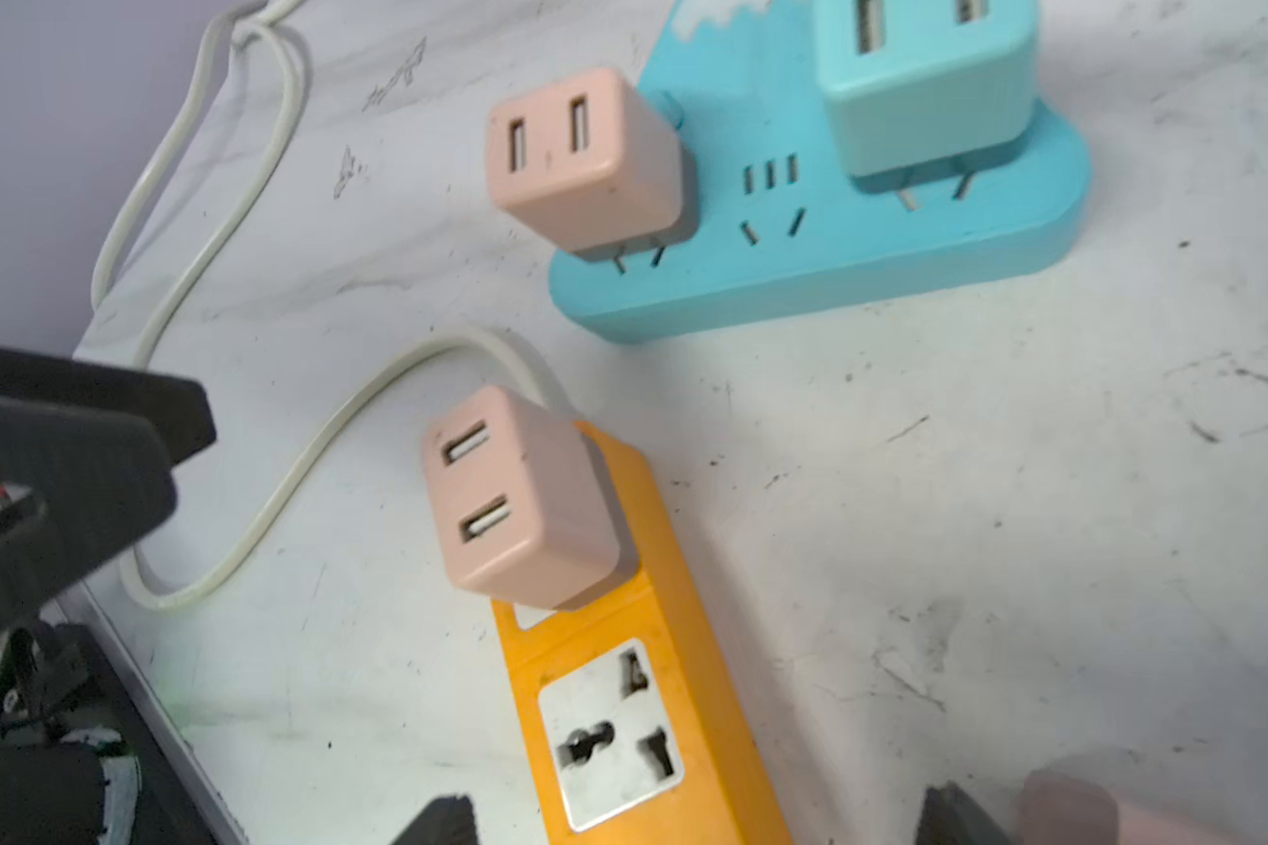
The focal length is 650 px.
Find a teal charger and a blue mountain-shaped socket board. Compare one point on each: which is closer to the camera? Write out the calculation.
Teal charger: pixel (928, 15), depth ≈ 12.1 cm
Blue mountain-shaped socket board: pixel (807, 240), depth ≈ 17.4 cm
Depths: 12.1 < 17.4
Answer: teal charger
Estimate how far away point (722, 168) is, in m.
0.186
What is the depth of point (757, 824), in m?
0.153
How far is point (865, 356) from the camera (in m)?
0.192
